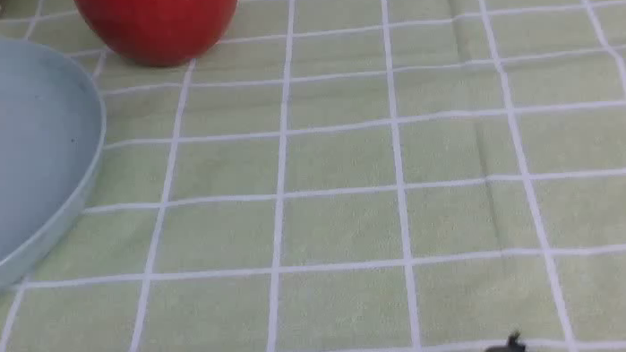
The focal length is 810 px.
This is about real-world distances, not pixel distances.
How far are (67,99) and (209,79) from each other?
0.218 feet

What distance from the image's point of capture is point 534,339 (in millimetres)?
261

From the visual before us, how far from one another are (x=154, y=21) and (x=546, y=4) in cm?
18.6

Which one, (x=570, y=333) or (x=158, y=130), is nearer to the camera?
(x=570, y=333)

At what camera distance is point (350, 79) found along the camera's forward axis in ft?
1.23

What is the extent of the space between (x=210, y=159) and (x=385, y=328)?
116mm

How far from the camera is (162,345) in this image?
0.906 feet

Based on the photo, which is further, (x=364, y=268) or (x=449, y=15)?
(x=449, y=15)

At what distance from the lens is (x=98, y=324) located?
11.27 inches

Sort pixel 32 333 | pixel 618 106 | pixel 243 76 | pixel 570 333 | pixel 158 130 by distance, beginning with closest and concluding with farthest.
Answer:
pixel 570 333 < pixel 32 333 < pixel 618 106 < pixel 158 130 < pixel 243 76

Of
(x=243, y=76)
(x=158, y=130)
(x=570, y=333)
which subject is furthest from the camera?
(x=243, y=76)

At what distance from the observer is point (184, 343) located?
10.85 inches

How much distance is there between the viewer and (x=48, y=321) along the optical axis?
290 millimetres

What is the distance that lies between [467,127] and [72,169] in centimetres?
16.7

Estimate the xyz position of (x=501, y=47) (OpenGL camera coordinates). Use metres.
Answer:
(0.086, 0.059, -0.379)

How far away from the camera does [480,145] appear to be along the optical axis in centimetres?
33.1

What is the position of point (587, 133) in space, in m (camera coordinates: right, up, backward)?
(0.109, 0.017, -0.329)

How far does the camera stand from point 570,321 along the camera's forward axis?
0.867 ft

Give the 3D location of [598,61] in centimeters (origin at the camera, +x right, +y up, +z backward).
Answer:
(12.4, 5.0, -36.2)

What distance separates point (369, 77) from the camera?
0.37 metres

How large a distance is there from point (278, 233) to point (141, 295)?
0.06m

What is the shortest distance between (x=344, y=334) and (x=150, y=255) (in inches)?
3.33

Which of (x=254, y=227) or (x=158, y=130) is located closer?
(x=254, y=227)
